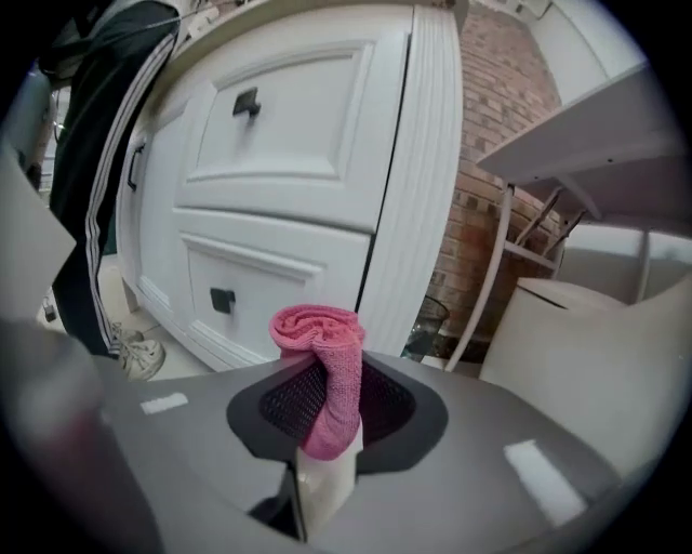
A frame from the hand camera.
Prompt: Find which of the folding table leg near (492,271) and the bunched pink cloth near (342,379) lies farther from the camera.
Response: The folding table leg lies farther out.

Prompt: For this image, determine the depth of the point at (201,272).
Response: Somewhere near 186 millimetres.

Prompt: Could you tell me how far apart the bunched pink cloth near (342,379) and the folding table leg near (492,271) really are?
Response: I get 599 millimetres.

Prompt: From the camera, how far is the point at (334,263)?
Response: Maybe 140 millimetres.

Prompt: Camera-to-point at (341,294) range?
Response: The camera is 146 millimetres from the point at (341,294).

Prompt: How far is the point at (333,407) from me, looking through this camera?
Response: The depth is 86 millimetres.

